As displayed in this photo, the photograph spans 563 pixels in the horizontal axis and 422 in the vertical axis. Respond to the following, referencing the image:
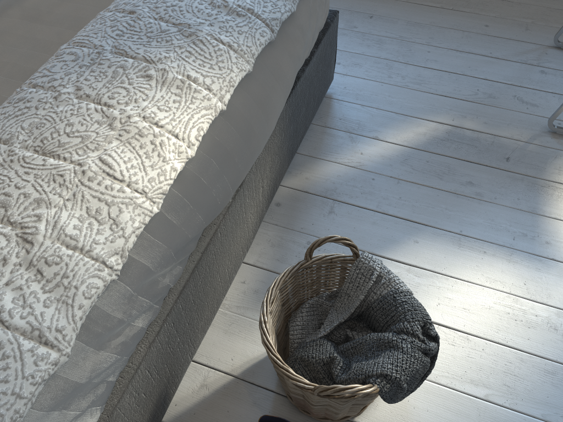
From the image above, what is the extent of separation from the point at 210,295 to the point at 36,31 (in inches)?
29.4

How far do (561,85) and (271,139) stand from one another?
1277 mm

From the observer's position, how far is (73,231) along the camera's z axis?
0.76 meters

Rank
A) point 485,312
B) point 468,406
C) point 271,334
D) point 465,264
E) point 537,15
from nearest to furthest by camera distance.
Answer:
point 271,334 < point 468,406 < point 485,312 < point 465,264 < point 537,15

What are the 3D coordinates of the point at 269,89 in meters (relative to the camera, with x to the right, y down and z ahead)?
(-0.03, -0.31, 1.15)

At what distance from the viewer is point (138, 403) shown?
956mm

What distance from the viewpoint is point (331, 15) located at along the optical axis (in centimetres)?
162

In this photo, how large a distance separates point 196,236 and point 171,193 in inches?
5.0

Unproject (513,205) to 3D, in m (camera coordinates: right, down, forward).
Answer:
(0.72, -0.05, 1.52)

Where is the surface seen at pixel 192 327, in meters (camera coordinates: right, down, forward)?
(-0.21, 0.25, 1.13)

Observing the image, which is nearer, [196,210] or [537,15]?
[196,210]

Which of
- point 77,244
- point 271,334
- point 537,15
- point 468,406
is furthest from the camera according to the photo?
point 537,15

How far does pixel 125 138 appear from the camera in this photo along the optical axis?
88cm

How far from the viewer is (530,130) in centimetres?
173

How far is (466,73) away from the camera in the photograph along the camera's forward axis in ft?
6.34

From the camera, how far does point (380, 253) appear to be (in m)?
1.42

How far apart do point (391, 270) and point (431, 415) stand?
1.31ft

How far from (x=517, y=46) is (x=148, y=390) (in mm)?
1953

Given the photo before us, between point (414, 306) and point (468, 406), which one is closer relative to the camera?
point (414, 306)

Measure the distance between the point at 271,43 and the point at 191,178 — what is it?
46 cm

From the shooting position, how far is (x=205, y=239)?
1072 mm

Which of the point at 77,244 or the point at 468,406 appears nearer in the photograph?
the point at 77,244

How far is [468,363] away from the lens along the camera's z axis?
1.22 meters
